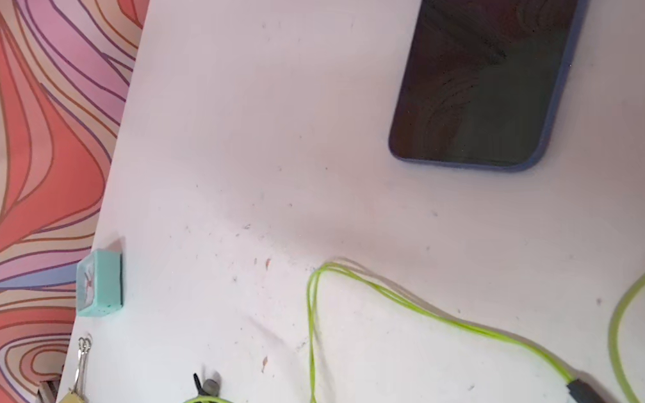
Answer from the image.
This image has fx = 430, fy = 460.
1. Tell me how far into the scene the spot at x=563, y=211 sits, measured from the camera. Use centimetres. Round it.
Approximately 21 centimetres.
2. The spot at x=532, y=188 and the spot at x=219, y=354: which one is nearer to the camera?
The spot at x=532, y=188.
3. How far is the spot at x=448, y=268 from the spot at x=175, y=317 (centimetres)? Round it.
Approximately 24 centimetres.
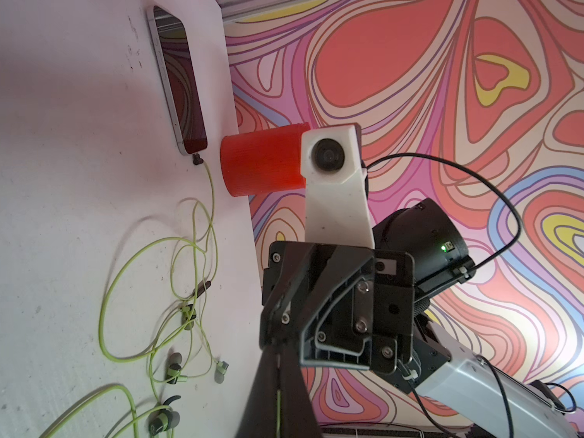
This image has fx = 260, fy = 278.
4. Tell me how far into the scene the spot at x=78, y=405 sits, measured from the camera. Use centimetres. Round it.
Approximately 16 centimetres.
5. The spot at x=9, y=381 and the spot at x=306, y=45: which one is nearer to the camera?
The spot at x=9, y=381.
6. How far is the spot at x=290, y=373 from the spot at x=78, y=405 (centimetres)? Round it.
Approximately 17 centimetres.
